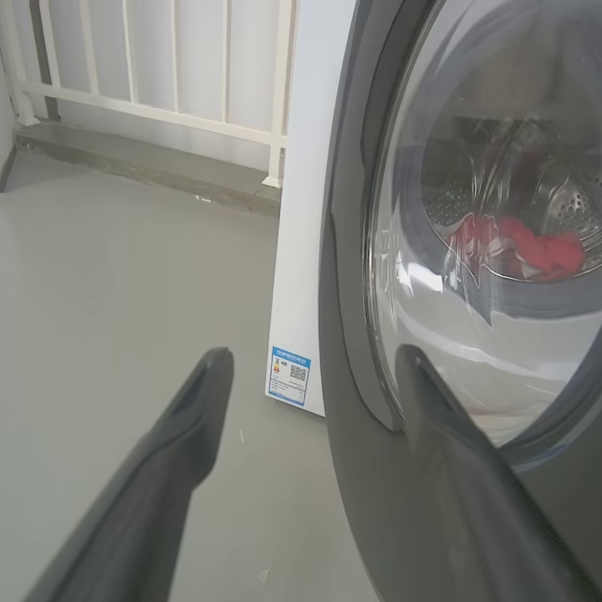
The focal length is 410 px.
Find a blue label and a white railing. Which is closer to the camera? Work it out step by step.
Blue label: pixel (289, 377), depth ≈ 68.6 cm
White railing: pixel (176, 67), depth ≈ 126.5 cm
Depths: 68.6 < 126.5
Answer: blue label
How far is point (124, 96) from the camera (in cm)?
138.9
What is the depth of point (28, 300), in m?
0.911
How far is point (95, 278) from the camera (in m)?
1.004
